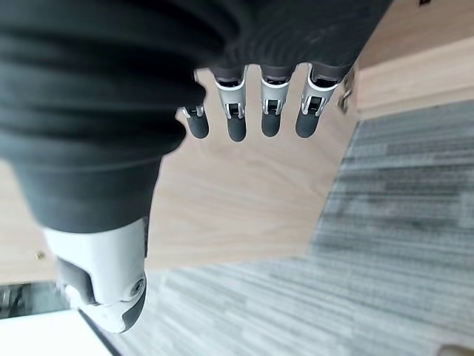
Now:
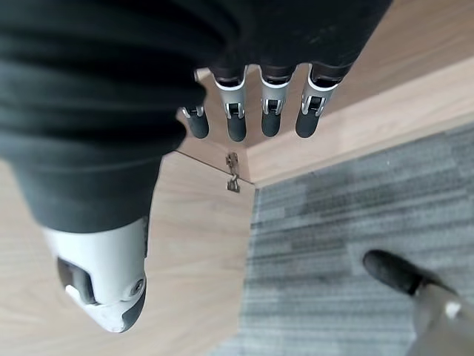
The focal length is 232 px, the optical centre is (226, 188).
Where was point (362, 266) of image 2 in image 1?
[473, 219]
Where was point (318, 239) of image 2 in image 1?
[423, 183]
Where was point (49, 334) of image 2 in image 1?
[183, 174]
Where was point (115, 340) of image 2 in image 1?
[222, 206]
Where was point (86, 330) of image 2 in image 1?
[206, 186]
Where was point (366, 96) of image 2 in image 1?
out of view
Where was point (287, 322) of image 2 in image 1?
[360, 259]
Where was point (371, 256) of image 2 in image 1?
out of view
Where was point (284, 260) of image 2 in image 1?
[372, 200]
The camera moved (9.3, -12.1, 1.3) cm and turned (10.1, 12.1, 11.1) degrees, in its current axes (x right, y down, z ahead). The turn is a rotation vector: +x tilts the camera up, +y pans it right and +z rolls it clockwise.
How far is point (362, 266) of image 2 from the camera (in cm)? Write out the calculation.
Match in image 1: (473, 219)
Lens distortion: small
With the camera's turn undone = (473, 219) rotated by (-10.1, -12.1, -11.1) degrees = (395, 215)
Parallax in y = 215 - 266 = -51 px
Pixels from centre = 215 - 188 = 27 px
Depth = (focal length × move down - pixels from centre × move ahead) / parallax = (232 × (-12.1) - 27 × 1.3) / (-51) = (-2807.2 - 35.1) / (-51) = -2842.3 / (-51) = 55.7 cm
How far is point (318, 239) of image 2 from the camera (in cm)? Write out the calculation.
Match in image 1: (423, 183)
Lens distortion: small
With the camera's turn undone = (423, 183) rotated by (-10.1, -12.1, -11.1) degrees = (350, 193)
Parallax in y = 193 - 239 = -46 px
Pixels from centre = 193 - 188 = 5 px
Depth = (focal length × move down - pixels from centre × move ahead) / parallax = (232 × (-12.1) - 5 × 1.3) / (-46) = (-2807.2 - 6.5) / (-46) = -2813.7 / (-46) = 61.2 cm
